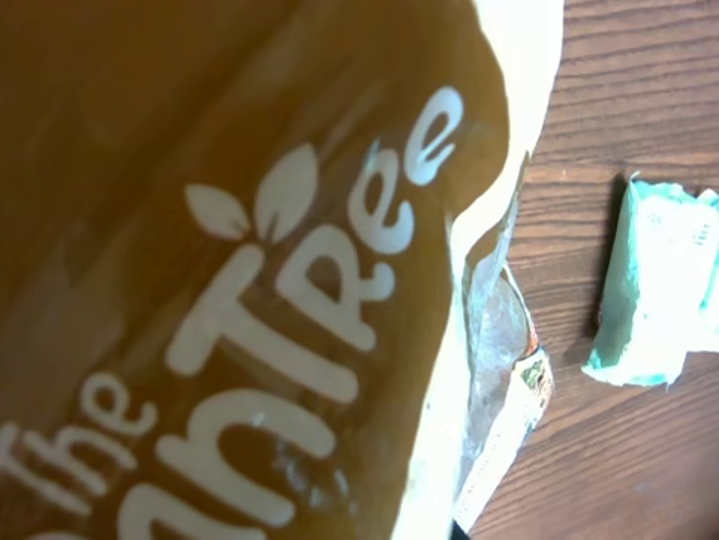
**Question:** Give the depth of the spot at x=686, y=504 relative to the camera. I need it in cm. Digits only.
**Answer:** 41.4

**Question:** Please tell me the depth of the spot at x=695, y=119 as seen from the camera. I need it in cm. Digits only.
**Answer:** 29.6

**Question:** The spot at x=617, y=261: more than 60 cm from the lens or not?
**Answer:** nope

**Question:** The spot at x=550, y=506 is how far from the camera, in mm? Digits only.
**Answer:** 352

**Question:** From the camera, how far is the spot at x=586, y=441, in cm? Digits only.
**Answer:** 34.6

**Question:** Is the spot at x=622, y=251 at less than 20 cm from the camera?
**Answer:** nope

